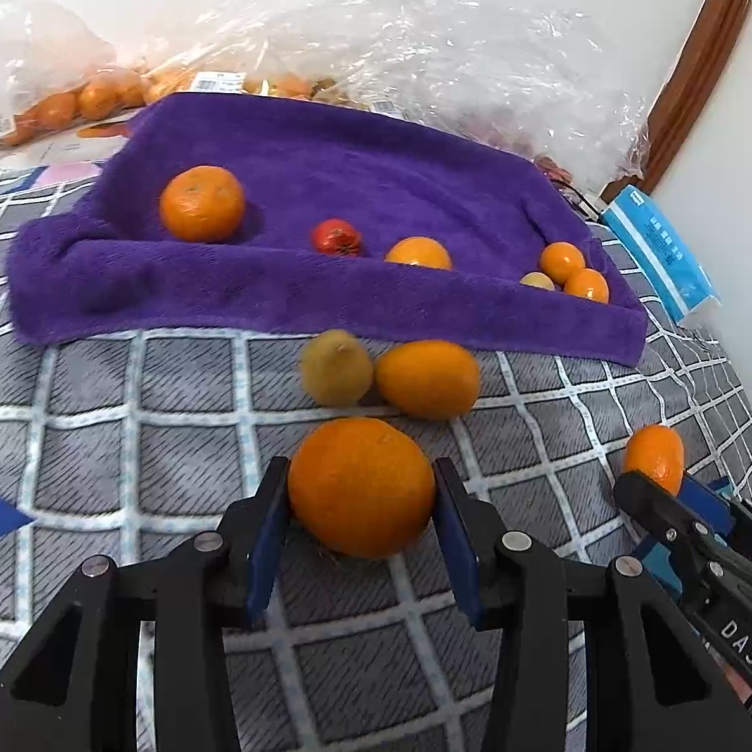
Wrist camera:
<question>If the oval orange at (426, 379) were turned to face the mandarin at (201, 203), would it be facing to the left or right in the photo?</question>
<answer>Left</answer>
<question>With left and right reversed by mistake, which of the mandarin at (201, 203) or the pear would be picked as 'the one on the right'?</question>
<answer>The mandarin</answer>
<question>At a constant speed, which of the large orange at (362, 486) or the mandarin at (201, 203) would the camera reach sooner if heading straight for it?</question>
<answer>The large orange</answer>
